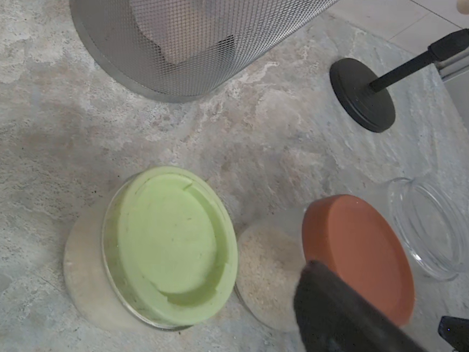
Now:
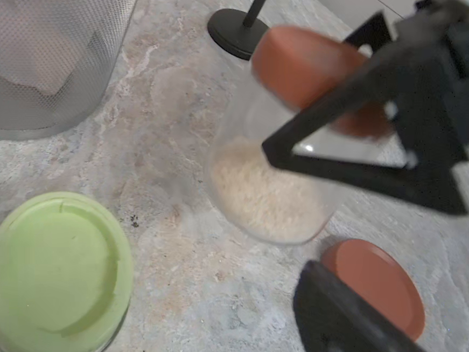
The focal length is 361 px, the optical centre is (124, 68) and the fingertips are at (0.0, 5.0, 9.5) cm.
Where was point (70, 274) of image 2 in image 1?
[180, 249]
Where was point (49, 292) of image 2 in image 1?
[159, 252]
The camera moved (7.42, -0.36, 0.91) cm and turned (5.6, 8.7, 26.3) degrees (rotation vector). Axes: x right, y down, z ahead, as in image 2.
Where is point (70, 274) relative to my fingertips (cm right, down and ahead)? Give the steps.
Same point in image 1: (180, 249)
Lens distortion: small
Corrected for the turn = (180, 249) rotated by (-5.6, -8.7, -26.3) degrees = (212, 255)
Shift in x = 212 - 70 = 142 px
Pixels from centre = 212 - 124 = 88 px
Depth = (focal length * move right - pixels from centre * move ahead) / shift = (361 * 7.42 - 88 * 0.91) / 142 = (2678.62 - 80.08) / 142 = 2598.54 / 142 = 18.3 cm
Right of the camera ≈ -2.7 cm
Down from the camera ≈ 9.7 cm
From the fingertips = (right, down, depth) - fingertips = (-2.7, 9.7, 18.3) - (0.0, 5.0, 9.5) = (-2.7, 4.7, 8.8) cm
Between the fingers? no
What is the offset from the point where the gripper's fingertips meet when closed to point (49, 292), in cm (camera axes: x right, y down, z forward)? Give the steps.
Same point in image 1: (159, 252)
Lens distortion: small
Corrected for the turn = (159, 252) rotated by (-5.6, -8.7, -26.3) degrees = (195, 269)
Shift in x = 195 - 49 = 146 px
Pixels from centre = 195 - 124 = 71 px
Depth = (focal length * move right - pixels from centre * move ahead) / shift = (361 * 7.42 - 71 * 0.91) / 146 = (2678.62 - 64.61) / 146 = 2614.01 / 146 = 17.9 cm
Right of the camera ≈ -3.7 cm
Down from the camera ≈ 10.4 cm
From the fingertips = (right, down, depth) - fingertips = (-3.7, 10.4, 17.9) - (0.0, 5.0, 9.5) = (-3.7, 5.4, 8.4) cm
Between the fingers? no
